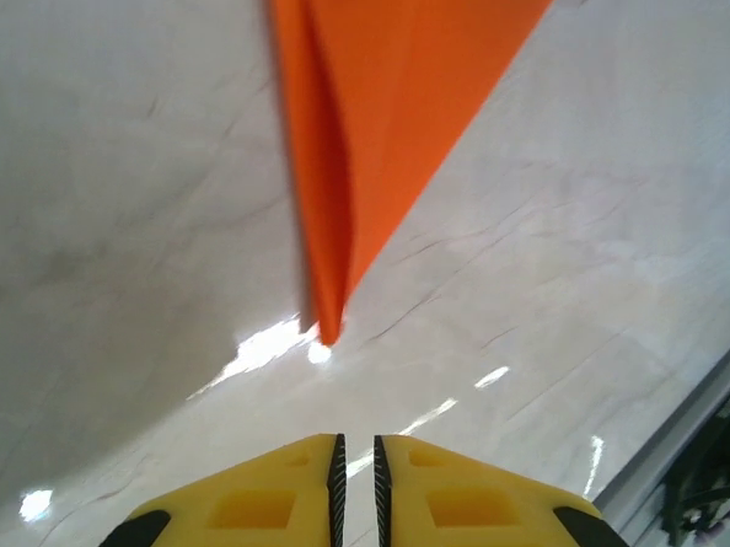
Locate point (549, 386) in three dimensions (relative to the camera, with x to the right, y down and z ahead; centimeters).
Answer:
(7.7, 4.7, 20.1)

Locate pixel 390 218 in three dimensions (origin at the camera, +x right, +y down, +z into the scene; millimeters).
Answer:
(7, -14, 127)

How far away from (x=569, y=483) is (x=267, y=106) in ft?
0.74

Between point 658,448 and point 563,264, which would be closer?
point 563,264

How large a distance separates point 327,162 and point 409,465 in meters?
0.07

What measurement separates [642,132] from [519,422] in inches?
5.16

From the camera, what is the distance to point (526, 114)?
15.4 cm

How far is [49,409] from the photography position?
0.285 ft

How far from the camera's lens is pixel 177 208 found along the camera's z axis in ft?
0.31

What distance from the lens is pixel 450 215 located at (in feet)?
0.47

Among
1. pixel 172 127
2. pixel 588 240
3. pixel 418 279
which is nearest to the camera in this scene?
pixel 172 127

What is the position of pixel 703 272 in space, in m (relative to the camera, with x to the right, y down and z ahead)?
(0.200, -0.001, 0.285)

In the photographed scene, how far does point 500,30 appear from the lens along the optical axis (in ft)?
0.45

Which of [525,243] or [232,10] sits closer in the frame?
[232,10]

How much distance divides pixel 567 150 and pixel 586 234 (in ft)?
0.13

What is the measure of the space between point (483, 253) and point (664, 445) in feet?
0.82

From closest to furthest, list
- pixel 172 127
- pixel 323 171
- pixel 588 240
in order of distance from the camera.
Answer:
pixel 172 127, pixel 323 171, pixel 588 240

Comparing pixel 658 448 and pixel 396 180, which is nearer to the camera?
pixel 396 180

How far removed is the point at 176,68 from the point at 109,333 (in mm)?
52

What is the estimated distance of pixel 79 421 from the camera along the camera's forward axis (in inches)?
3.56

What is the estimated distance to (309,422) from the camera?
0.12 m

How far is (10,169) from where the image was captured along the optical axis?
0.250ft

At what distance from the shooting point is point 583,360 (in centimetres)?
21.4
